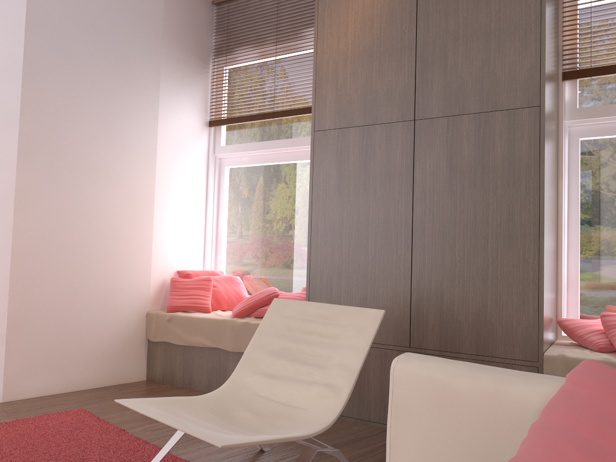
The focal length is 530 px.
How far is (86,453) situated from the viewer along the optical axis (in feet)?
8.30

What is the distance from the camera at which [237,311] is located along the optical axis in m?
3.77

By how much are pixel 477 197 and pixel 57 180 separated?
274 cm

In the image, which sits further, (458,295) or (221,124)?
(221,124)

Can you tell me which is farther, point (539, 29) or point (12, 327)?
point (12, 327)

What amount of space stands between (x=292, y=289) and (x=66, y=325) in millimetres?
1680

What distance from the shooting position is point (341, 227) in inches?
131

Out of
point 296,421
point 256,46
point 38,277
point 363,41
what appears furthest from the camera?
point 256,46

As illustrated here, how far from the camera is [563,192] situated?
3291mm

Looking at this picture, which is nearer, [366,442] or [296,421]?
[296,421]

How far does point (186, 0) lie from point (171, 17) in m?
0.26

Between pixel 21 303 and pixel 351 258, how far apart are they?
216 centimetres

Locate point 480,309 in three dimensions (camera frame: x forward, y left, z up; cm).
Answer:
(286, -93, -42)

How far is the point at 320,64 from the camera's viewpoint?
3.48 meters

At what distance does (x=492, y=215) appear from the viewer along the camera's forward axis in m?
2.86

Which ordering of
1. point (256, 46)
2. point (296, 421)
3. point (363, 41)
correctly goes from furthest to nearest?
1. point (256, 46)
2. point (363, 41)
3. point (296, 421)

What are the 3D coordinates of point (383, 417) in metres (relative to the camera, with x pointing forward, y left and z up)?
(3.10, -0.44, -1.09)

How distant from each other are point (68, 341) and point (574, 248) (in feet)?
11.1

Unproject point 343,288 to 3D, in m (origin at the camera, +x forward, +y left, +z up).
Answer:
(3.29, -0.22, -0.35)

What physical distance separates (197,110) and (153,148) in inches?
24.8

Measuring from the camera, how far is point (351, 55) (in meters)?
3.37

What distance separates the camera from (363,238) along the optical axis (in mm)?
3242

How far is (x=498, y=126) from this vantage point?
9.44 ft
